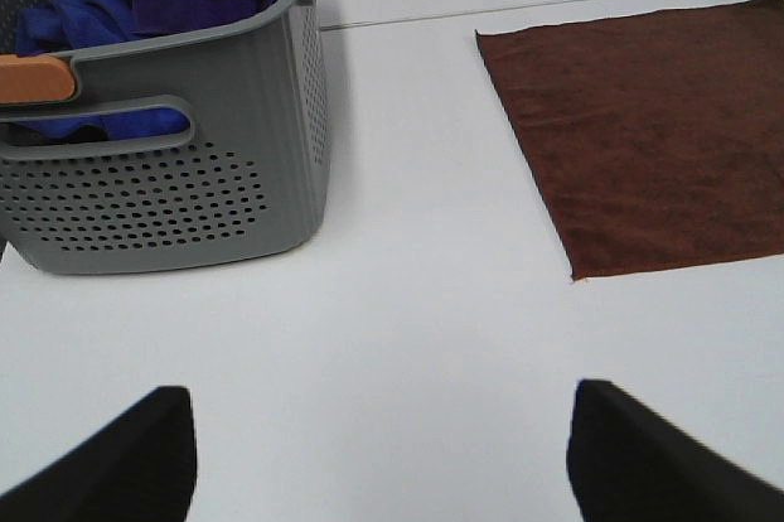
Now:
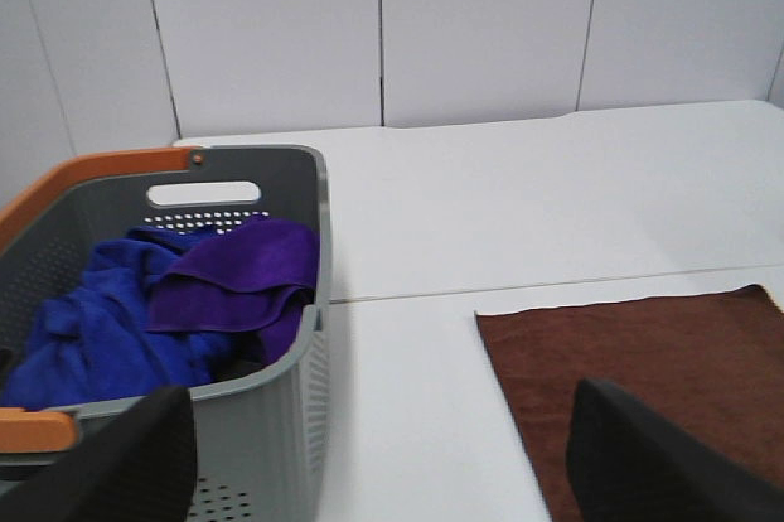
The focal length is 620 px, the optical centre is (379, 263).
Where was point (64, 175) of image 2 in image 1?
out of view
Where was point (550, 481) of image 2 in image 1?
[545, 174]
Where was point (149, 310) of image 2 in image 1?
[133, 13]
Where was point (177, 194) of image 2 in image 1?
out of view
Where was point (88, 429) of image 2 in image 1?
[86, 77]
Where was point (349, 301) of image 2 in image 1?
[343, 28]
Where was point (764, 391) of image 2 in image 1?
[766, 90]
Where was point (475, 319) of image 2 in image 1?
[476, 38]
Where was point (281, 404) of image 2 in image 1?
[279, 60]
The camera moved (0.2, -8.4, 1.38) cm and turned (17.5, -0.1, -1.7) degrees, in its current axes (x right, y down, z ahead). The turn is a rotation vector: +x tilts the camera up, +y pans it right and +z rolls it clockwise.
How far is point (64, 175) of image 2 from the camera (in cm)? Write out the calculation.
In image 1: out of view, so can't triangulate
Depth: about 61.9 cm
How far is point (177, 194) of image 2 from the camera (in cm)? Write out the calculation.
In image 1: out of view, so can't triangulate
Depth: about 86.4 cm
